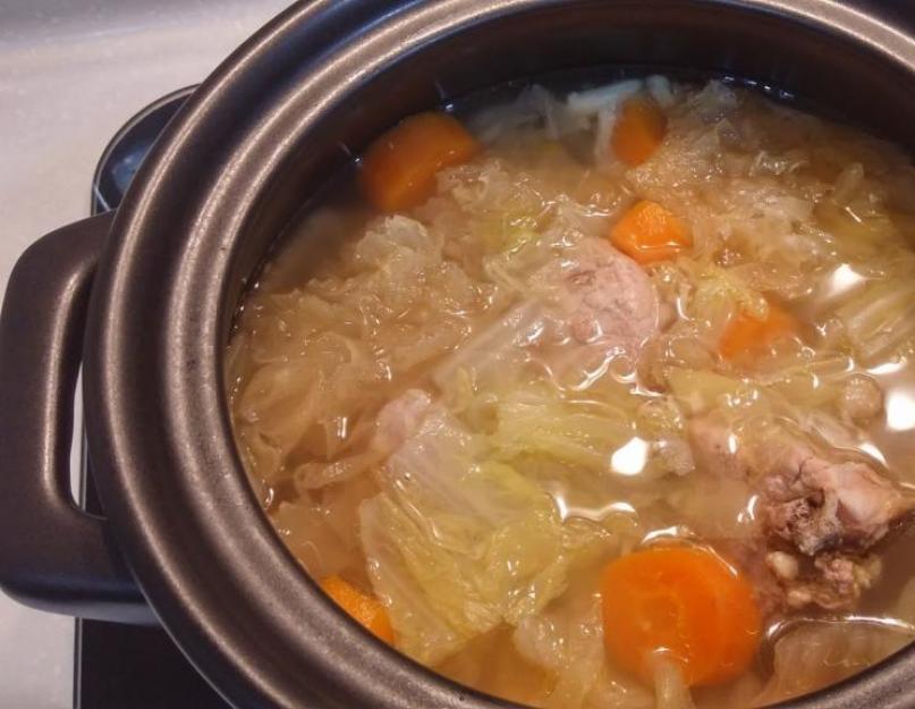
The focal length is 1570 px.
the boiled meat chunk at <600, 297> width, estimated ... 0.03 m.
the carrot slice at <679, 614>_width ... 0.04 m.
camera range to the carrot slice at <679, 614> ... 0.38 m.
